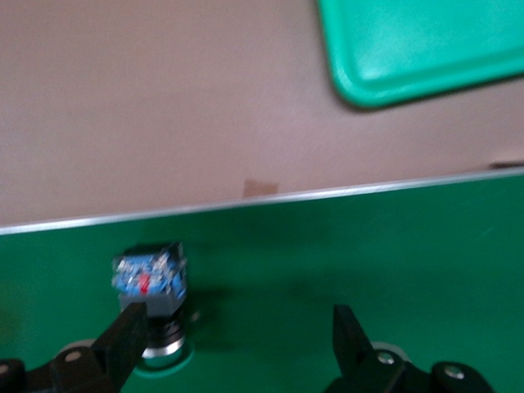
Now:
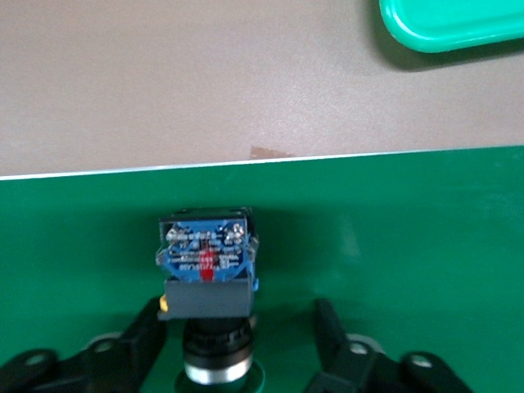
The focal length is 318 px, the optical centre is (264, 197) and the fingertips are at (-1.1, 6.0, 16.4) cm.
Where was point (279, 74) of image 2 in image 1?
[262, 122]
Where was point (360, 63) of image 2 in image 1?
[325, 110]
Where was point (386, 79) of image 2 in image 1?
[346, 121]
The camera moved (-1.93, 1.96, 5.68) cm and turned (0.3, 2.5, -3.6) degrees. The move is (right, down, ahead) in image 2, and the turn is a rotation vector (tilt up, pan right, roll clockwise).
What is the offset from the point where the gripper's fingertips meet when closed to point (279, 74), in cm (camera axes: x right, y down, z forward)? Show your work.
In image 1: (262, 122)
Lens distortion: small
Corrected for the turn = (262, 122) rotated by (-0.3, -2.5, 3.6) degrees = (253, 123)
Shift in y = 123 - 74 = 49 px
Pixels from centre = 123 - 197 = -74 px
Depth = (focal length · move down - pixels from centre · move ahead) / shift = (318 · 1.96 - (-74) · 5.68) / 49 = (623.28 - (-420.32)) / 49 = 1043.6 / 49 = 21.3 cm
Right of the camera = (x - centre x) · depth / focal length = (279 - 264) · 21.3 / 318 = 1.0 cm
Down from the camera = (y - centre y) · depth / focal length = (74 - 197) · 21.3 / 318 = -8.2 cm
Offset = (right, down, depth) - fingertips = (1.0, -8.2, 21.3) - (-1.1, 6.0, 16.4) = (2.1, -14.2, 4.9) cm
Between the fingers? no
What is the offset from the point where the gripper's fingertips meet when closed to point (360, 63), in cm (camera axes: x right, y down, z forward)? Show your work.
In image 1: (325, 110)
Lens distortion: small
Corrected for the turn = (325, 110) rotated by (-0.3, -2.5, 3.6) degrees = (316, 116)
Shift in y = 116 - 63 = 53 px
Pixels from centre = 116 - 197 = -81 px
Depth = (focal length · move down - pixels from centre · move ahead) / shift = (318 · 1.96 - (-81) · 5.68) / 53 = (623.28 - (-460.08)) / 53 = 1083.36 / 53 = 20.4 cm
Right of the camera ≈ 6.3 cm
Down from the camera ≈ -8.7 cm
Offset = (right, down, depth) - fingertips = (6.3, -8.7, 20.4) - (-1.1, 6.0, 16.4) = (7.4, -14.7, 4.0) cm
Between the fingers? no
